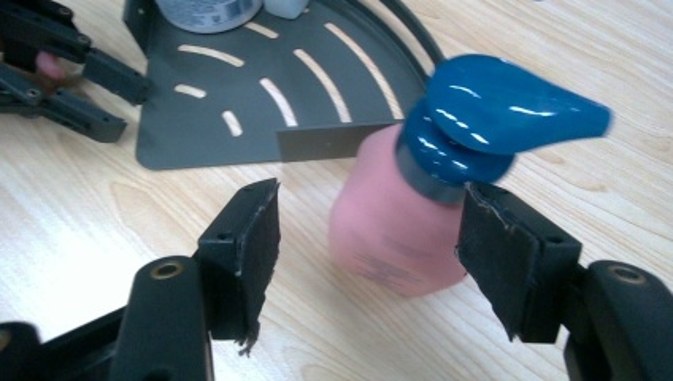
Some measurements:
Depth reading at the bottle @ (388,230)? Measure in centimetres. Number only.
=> 14.3
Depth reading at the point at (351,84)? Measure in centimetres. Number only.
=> 27.3
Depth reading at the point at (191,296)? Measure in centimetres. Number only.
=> 6.0
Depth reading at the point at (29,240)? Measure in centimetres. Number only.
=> 21.5
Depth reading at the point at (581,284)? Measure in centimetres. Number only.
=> 6.7
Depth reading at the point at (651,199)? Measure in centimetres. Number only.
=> 24.8
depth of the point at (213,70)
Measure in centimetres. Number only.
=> 27.2
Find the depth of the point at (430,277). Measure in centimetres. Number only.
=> 15.6
